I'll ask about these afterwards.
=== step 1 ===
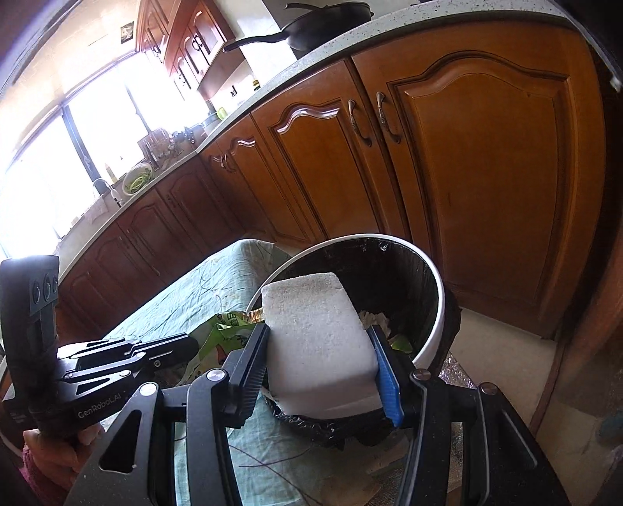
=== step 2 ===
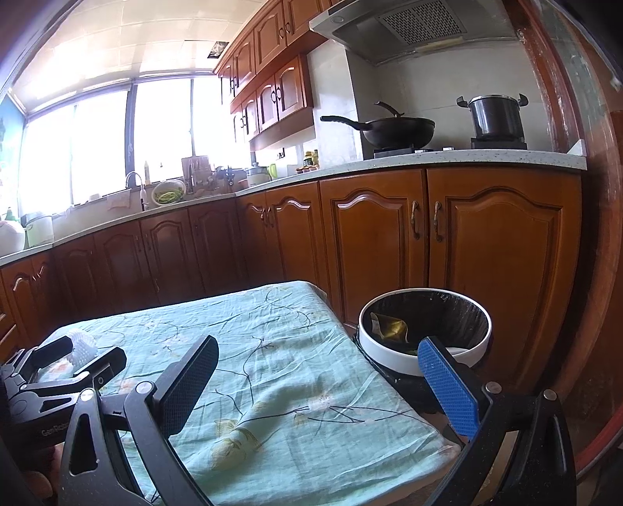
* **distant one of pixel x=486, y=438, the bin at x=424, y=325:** the bin at x=424, y=325
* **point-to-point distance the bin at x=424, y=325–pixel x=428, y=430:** 0.25 meters
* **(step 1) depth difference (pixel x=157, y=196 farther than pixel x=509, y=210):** 0.91 meters
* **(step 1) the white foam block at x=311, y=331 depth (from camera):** 0.11 meters
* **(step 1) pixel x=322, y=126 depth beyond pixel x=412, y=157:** 0.10 meters
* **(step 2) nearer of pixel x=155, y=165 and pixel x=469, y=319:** pixel x=469, y=319
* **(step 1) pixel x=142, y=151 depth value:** 1.35 meters
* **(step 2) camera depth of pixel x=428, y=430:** 0.17 meters
